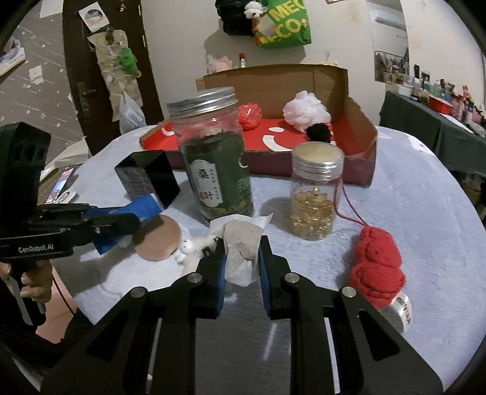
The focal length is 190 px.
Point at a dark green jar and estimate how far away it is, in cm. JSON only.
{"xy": [208, 131], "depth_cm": 12.7}
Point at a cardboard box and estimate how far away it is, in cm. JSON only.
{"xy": [270, 85], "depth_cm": 39.0}
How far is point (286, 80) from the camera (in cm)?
36.7
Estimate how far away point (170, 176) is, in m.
0.228
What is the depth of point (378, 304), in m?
0.081
